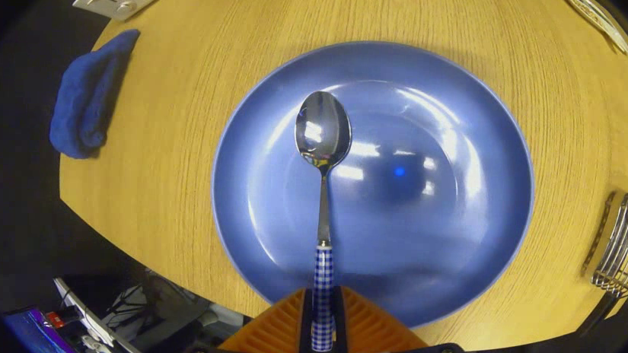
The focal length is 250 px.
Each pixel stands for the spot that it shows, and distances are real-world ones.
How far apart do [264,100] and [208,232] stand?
0.132m

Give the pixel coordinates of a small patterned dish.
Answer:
(590, 11)

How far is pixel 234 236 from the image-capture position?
0.155 metres

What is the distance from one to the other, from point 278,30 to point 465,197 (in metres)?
0.209

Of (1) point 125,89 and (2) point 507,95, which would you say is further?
(1) point 125,89

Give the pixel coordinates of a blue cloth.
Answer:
(87, 94)

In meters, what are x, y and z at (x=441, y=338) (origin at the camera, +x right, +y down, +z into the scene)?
(0.107, 0.156, 0.147)

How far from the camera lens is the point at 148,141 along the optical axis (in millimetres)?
216

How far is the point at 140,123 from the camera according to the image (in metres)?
0.219

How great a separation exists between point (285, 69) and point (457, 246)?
17.3 centimetres

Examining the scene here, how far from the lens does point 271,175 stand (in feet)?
0.558

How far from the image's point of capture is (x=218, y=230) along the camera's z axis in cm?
14.9

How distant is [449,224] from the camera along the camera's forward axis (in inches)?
5.65

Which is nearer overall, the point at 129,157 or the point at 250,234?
the point at 250,234

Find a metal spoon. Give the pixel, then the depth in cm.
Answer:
(323, 160), 15.9 cm

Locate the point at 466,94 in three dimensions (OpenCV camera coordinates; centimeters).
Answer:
(9.5, -6.2, 13.0)

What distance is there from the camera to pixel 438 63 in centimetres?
12.7

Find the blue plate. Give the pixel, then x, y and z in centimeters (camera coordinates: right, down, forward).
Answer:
(441,228), at (8.3, 3.8, 14.5)

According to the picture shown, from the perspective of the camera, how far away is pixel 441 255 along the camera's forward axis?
143 mm

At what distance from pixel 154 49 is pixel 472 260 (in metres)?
0.398
